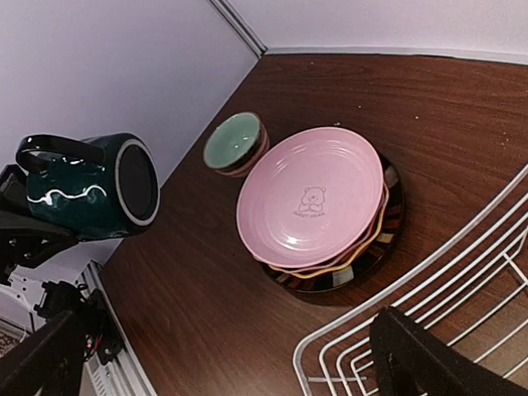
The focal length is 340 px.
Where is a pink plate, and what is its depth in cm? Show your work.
Pixel: (311, 196)
Opposite edges: (243, 242), (376, 153)
Size in pixels = √((376 - 243)² + (242 - 153)²) = 160 px
Physical size ≈ 19.6 cm
Distance = focal length × physical size / size in pixels = 340 × 19.6 / 160 = 41.7 cm
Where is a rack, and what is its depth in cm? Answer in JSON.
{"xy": [472, 294], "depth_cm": 26.5}
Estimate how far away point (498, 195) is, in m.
0.298
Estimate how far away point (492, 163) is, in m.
0.326
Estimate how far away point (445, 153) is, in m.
0.382
